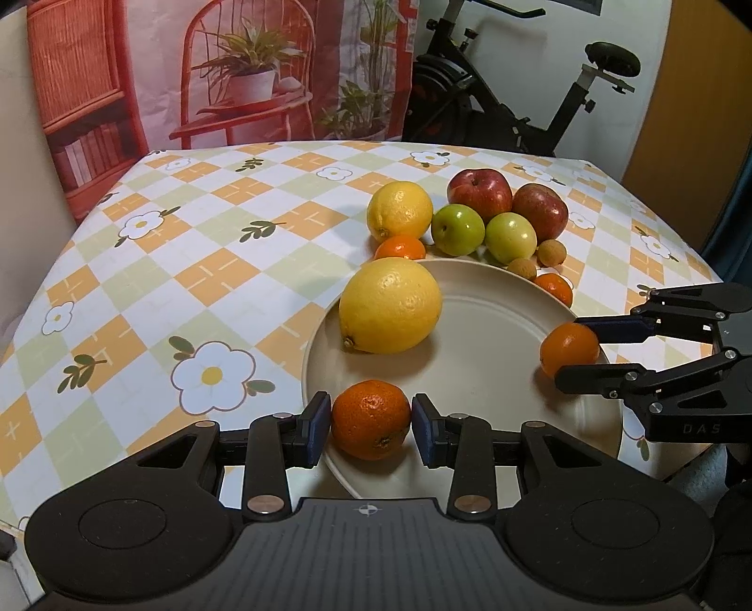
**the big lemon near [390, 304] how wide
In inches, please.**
I'd estimate 2.4 inches.

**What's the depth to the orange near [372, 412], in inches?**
Roughly 5.7 inches.

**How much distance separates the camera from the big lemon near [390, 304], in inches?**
Maybe 7.4 inches.

